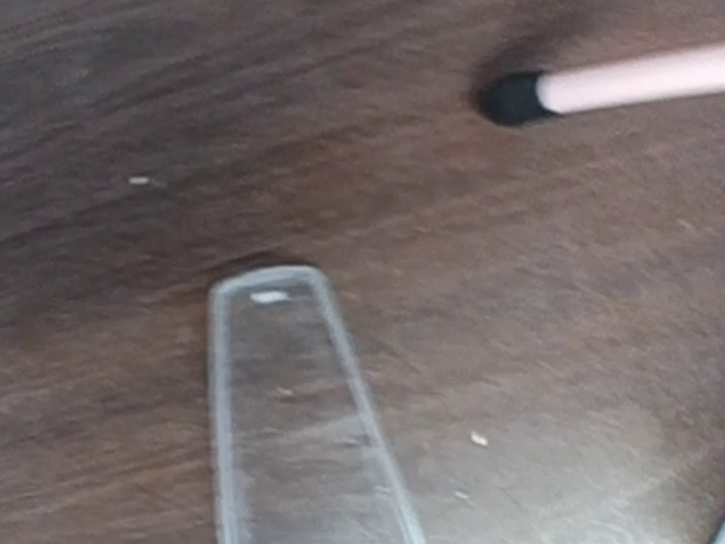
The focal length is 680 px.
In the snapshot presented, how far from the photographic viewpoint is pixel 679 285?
251 millimetres

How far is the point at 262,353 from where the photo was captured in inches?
9.06

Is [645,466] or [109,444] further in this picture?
[645,466]

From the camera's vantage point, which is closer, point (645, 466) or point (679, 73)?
point (679, 73)

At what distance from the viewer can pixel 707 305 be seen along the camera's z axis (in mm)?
252

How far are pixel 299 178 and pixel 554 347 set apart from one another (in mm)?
112

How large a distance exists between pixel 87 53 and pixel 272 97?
0.074m

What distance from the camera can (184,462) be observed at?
224mm

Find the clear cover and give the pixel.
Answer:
(309, 470)

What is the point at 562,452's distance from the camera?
239 mm

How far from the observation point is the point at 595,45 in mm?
258

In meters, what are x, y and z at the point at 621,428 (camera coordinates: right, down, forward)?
(0.099, 0.059, 0.243)

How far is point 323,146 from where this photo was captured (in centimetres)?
24.0

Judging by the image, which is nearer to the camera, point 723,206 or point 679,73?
point 679,73

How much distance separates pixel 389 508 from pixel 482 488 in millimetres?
35

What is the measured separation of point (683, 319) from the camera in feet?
0.821

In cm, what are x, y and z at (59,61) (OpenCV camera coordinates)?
(-11.5, -8.1, 23.3)

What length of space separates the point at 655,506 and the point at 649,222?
0.370 ft
